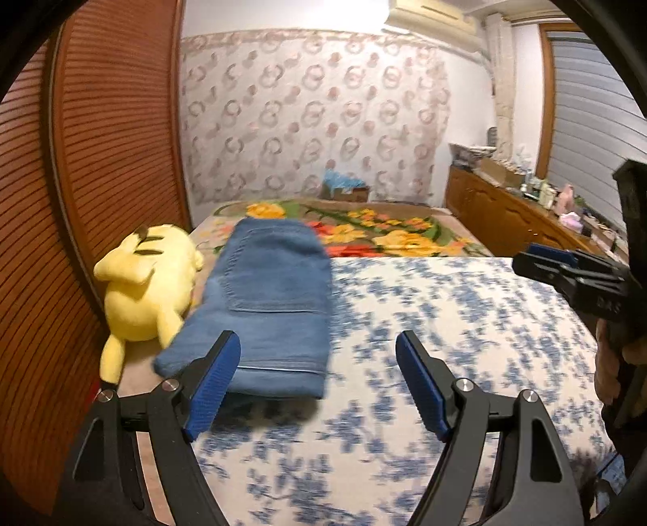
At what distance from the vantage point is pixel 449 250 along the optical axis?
100.3cm

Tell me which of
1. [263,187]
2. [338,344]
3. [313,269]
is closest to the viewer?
[338,344]

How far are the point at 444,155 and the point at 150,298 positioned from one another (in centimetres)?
228.6

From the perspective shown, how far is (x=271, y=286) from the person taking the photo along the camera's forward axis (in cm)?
28.0

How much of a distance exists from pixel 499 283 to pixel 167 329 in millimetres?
624

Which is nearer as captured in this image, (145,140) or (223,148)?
(145,140)

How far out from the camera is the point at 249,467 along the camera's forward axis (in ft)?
0.508

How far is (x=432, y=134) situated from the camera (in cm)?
170.1

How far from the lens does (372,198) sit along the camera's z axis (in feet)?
6.627

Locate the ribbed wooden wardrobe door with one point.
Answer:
[100, 162]

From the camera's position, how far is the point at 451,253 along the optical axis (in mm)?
982

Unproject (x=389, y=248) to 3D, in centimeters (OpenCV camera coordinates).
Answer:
(29.7, -9.7, 98.5)

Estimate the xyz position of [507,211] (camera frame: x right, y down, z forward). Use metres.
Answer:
(1.274, -0.407, 1.274)

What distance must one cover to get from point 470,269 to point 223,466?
478 mm

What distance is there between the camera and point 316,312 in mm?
254

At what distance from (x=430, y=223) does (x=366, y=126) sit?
3.325 feet

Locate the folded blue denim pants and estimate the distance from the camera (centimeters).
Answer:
[267,300], 26.3 centimeters

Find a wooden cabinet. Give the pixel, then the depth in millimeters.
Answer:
(517,219), 1187 millimeters

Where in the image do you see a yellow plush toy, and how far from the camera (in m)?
[144, 283], 0.418 m

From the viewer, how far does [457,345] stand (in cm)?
26.6

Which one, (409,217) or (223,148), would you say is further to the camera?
(223,148)
